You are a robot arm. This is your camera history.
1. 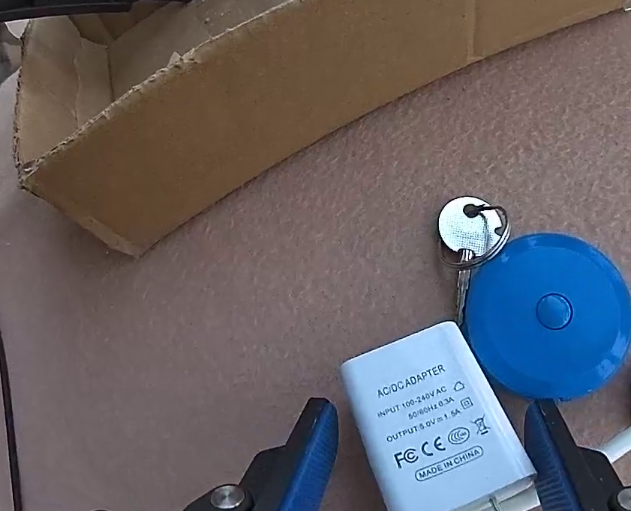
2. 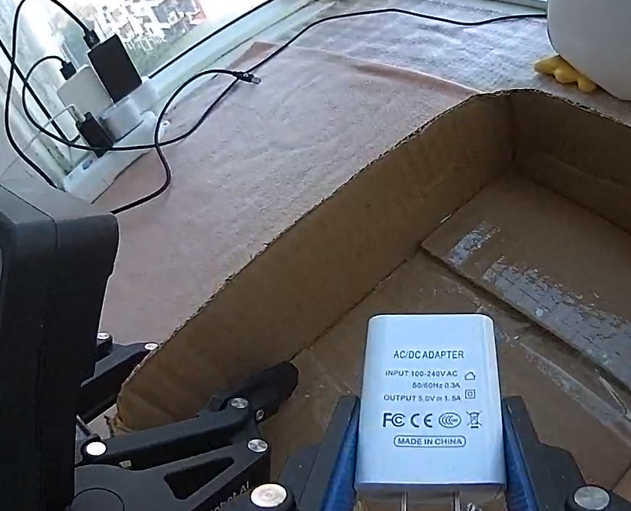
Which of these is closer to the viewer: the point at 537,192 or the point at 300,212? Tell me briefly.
That's the point at 537,192.
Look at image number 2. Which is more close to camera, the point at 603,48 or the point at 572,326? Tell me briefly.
The point at 572,326 is nearer.
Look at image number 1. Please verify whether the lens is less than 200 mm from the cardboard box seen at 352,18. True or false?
True.
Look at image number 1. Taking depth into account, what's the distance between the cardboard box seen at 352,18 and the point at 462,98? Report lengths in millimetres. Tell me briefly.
Approximately 63 mm.
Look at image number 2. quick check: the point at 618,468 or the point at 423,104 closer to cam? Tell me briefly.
That's the point at 618,468.
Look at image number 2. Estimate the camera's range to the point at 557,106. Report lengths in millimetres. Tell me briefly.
Maybe 204 mm.
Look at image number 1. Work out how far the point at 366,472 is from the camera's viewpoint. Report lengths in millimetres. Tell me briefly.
That's 126 mm.
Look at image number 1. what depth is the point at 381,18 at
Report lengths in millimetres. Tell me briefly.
The depth is 126 mm.
